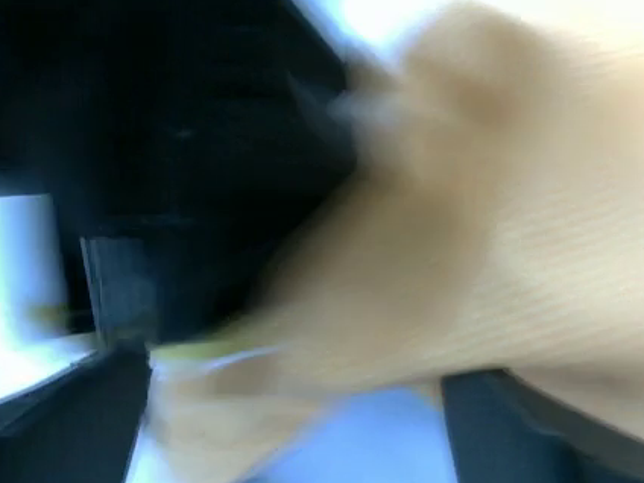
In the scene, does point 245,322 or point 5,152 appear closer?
point 5,152

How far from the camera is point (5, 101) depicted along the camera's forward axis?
0.300 ft

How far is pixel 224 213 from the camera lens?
4.44 inches

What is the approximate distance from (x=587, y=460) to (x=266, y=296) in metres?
0.07

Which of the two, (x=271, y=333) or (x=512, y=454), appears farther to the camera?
(x=271, y=333)

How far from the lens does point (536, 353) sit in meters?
0.12

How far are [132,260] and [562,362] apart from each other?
87 mm

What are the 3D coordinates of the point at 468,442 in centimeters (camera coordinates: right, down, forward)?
(3.0, 4.1, 11.9)

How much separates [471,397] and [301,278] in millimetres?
43

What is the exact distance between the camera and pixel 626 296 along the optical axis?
0.12 metres

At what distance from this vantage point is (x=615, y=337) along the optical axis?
0.12 metres

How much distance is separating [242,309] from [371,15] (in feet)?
0.90

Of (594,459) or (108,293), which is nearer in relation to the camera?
(594,459)

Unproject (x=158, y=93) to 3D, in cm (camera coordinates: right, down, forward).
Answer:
(-2.7, -2.4, 9.8)

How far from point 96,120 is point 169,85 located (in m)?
0.01

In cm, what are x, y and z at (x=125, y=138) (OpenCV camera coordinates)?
(-3.3, -1.7, 10.0)

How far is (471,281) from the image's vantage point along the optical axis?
12.0 centimetres

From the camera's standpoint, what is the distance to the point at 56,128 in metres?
0.10

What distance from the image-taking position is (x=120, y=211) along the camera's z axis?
0.11m

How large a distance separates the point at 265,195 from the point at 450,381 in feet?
0.19

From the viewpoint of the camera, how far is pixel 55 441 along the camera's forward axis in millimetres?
93
